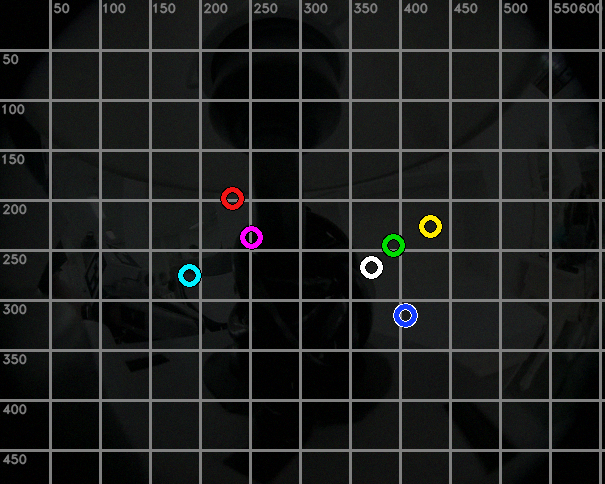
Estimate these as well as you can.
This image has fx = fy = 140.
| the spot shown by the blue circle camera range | 41.7 centimeters |
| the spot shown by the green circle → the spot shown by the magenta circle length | 86.9 centimeters |
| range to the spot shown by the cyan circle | 72.2 centimeters |
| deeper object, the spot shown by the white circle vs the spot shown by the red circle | the spot shown by the red circle |
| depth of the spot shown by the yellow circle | 63.5 centimeters |
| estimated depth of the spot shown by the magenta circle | 7.6 centimeters |
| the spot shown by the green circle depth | 74.6 centimeters |
